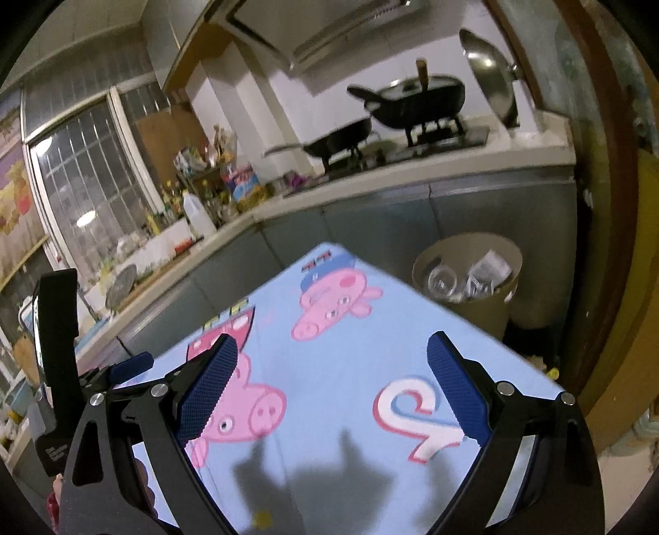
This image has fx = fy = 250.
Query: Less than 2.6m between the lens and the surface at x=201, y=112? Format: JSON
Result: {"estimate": true}
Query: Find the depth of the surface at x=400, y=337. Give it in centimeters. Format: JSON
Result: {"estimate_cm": 32.3}
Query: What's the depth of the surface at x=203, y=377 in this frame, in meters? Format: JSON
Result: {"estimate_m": 0.083}
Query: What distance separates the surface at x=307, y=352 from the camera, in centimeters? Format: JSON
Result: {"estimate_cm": 37.2}
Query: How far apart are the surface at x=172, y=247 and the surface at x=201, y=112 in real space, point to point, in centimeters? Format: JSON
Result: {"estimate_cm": 87.4}
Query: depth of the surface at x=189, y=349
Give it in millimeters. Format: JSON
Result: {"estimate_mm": 516}
